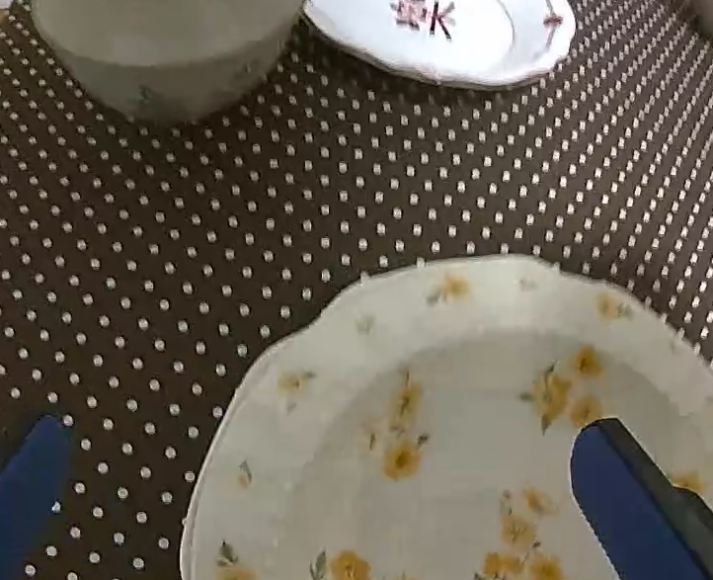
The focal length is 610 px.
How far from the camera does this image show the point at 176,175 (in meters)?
0.259

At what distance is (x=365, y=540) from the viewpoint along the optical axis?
185 mm

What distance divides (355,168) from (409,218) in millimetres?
35

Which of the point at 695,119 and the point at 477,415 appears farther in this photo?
the point at 695,119

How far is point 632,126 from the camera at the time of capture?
32.2cm

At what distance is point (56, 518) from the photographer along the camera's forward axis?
0.184 m

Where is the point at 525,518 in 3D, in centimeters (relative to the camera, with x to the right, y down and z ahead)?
(6.0, 8.0, 19.7)

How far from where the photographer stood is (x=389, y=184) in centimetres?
27.4

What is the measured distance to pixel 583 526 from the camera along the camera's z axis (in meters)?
0.190

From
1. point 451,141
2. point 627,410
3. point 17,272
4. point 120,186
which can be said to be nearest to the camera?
point 627,410

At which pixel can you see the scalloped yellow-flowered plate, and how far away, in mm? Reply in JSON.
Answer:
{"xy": [468, 549], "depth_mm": 190}

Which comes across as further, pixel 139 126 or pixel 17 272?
pixel 139 126

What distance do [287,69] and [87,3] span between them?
0.361 ft

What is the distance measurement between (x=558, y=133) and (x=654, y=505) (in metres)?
0.261

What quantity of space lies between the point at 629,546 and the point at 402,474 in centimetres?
11.5

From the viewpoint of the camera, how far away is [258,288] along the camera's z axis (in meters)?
0.240

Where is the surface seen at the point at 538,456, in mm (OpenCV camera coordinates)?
(65, 60, 204)

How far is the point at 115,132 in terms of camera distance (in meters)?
0.266
